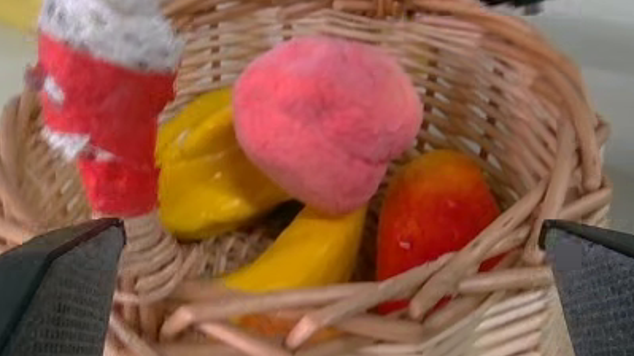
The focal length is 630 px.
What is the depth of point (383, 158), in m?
0.22
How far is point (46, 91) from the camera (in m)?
0.11
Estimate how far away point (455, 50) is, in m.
0.25
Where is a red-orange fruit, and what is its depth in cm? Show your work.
Position in the image: (436, 210)
Opposite edges: (376, 229), (488, 183)
Span in the image = sqrt((488 - 376)**2 + (229 - 183)**2) = 121 px
True span ~ 4.6 cm
Depth = focal length * true span / span in the image = 630 * 4.6 / 121 = 24.0 cm
